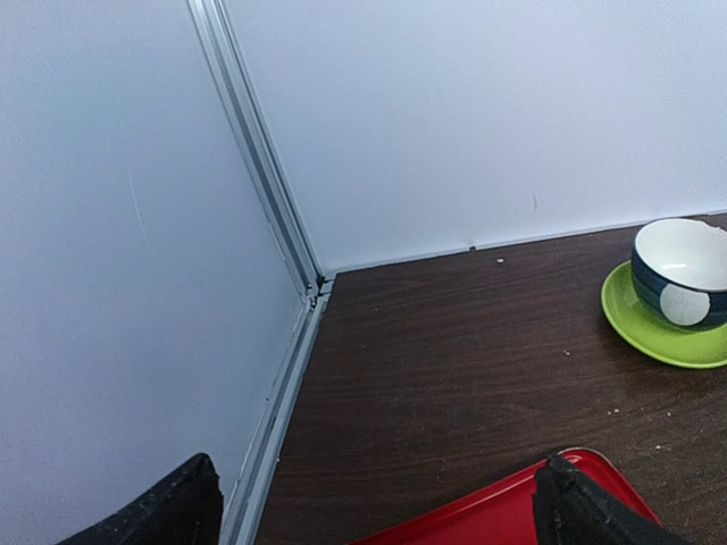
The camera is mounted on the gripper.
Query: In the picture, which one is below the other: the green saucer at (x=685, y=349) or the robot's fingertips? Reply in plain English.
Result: In the picture, the robot's fingertips are below the green saucer at (x=685, y=349).
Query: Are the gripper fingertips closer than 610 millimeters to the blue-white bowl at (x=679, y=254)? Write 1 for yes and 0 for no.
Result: 1
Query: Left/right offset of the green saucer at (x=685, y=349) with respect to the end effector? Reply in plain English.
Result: About 247 millimeters right, I think.
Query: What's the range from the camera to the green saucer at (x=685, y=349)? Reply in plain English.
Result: The green saucer at (x=685, y=349) sits about 232 millimeters away.
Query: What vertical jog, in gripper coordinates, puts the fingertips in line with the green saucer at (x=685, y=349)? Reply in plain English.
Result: The up/down offset of the green saucer at (x=685, y=349) from the tool axis, in the gripper frame, is 56 millimeters down.
